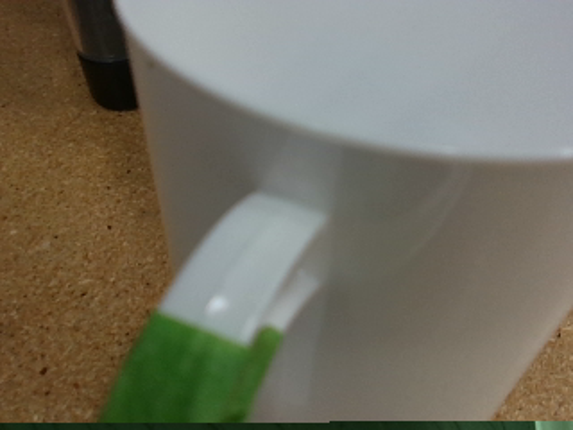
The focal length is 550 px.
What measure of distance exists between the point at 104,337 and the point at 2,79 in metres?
0.192

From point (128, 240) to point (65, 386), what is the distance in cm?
6.5

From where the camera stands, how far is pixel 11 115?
292 mm

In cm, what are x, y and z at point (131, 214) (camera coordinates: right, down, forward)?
(-7.2, 0.0, 24.3)

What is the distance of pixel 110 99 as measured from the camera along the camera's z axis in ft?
0.944

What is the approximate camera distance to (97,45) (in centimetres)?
26.8

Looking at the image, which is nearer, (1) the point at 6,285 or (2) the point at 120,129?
(1) the point at 6,285

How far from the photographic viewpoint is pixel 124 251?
0.751ft

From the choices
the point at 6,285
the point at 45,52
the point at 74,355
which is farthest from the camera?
the point at 45,52

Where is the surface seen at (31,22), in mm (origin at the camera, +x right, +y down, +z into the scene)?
(-170, -124, 356)

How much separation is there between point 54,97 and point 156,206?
4.25 inches

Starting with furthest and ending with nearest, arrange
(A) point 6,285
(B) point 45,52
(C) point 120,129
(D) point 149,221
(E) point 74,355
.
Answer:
(B) point 45,52
(C) point 120,129
(D) point 149,221
(A) point 6,285
(E) point 74,355

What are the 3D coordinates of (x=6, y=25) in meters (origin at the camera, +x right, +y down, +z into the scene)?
(-0.186, -0.121, 0.354)

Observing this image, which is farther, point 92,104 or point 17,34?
point 17,34

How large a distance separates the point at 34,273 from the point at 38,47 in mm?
177

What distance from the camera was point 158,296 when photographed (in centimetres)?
21.4

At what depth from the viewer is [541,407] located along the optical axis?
0.183 meters

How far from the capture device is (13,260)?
0.227m

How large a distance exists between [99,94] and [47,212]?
0.075 meters

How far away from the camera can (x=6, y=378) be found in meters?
0.192

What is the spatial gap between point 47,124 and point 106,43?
55 millimetres

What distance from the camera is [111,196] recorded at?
0.251 metres

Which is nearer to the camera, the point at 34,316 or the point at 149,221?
the point at 34,316
